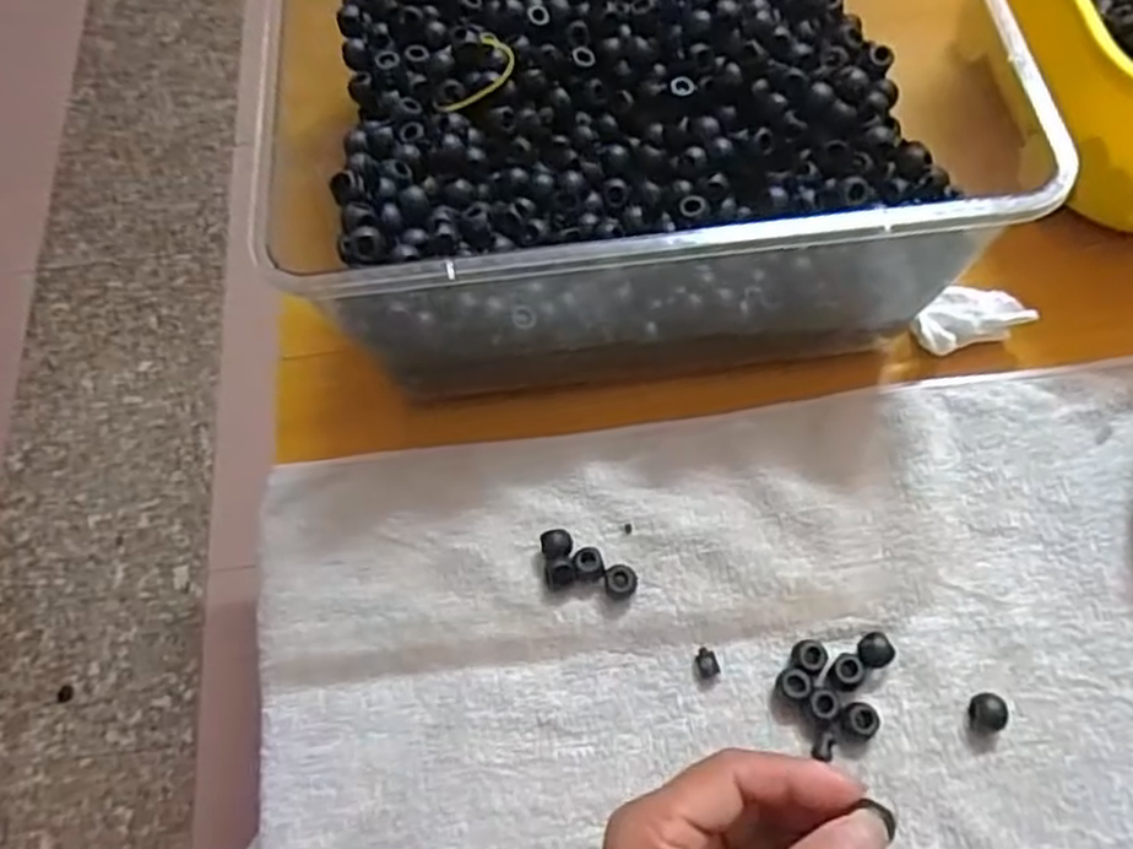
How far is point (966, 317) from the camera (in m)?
0.423
